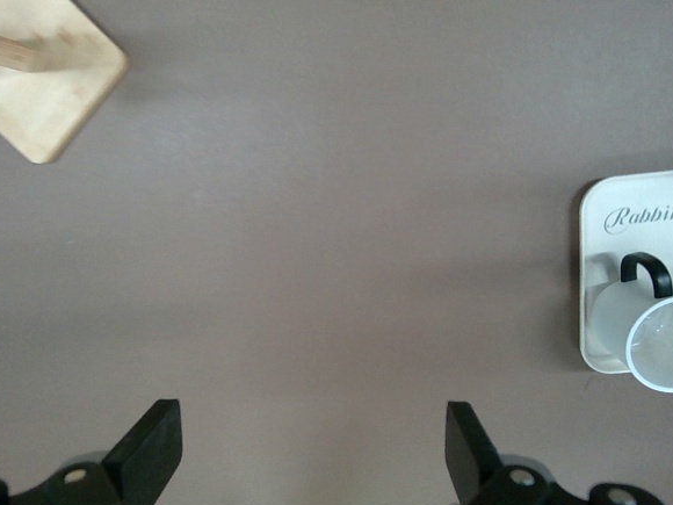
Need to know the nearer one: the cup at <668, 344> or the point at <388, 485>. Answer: The cup at <668, 344>.
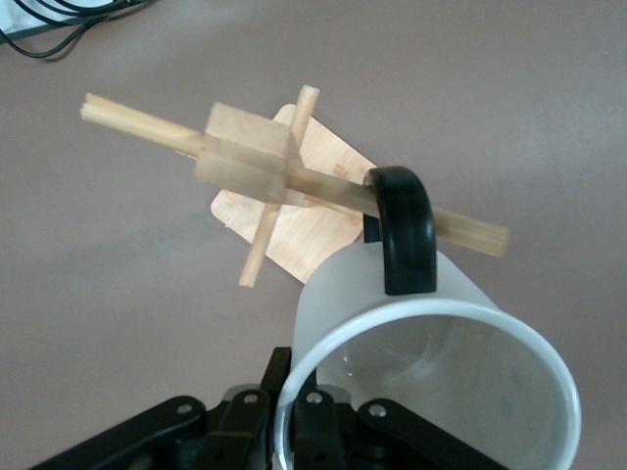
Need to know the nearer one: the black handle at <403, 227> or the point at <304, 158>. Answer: The black handle at <403, 227>.
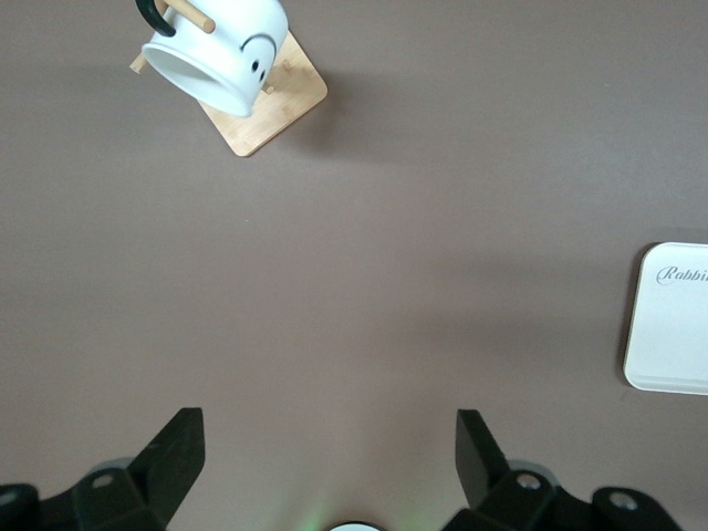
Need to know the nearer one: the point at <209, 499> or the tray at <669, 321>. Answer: The tray at <669, 321>.
